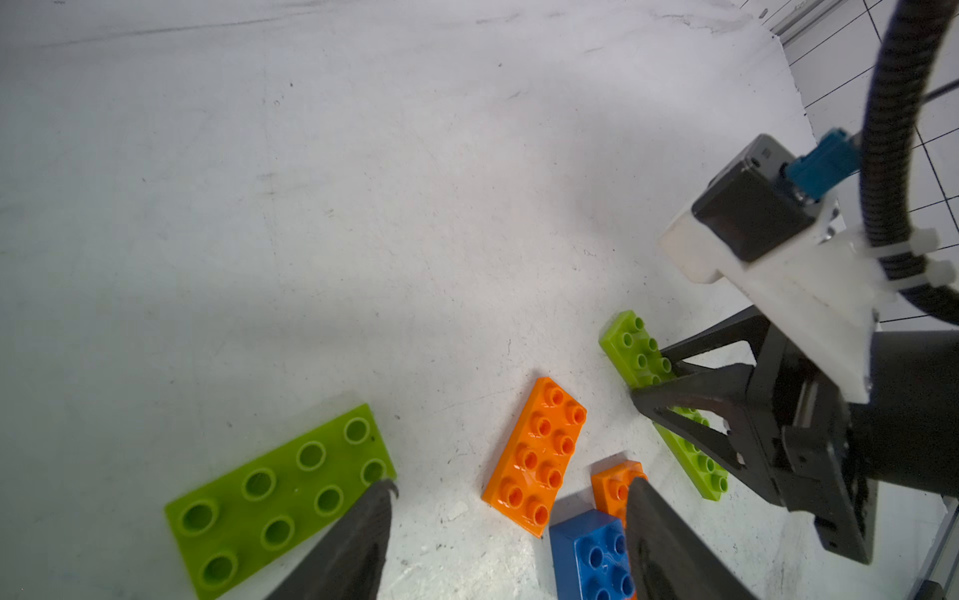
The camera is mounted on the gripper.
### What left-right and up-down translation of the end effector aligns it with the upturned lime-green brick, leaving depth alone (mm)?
left 71 / down 19

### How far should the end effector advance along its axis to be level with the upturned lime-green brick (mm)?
11

